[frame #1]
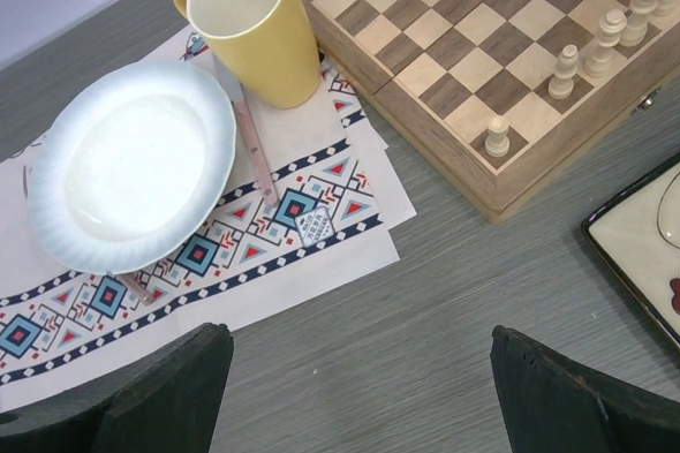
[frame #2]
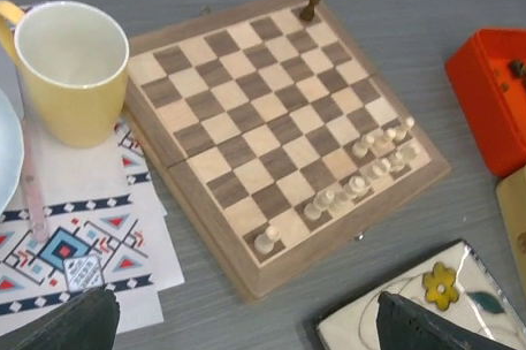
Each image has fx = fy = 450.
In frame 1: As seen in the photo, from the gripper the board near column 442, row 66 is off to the right.
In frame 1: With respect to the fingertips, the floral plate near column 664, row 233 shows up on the right side of the frame.
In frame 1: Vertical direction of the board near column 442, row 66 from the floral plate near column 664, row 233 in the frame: up
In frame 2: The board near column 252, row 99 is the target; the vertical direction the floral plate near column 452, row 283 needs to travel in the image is up.
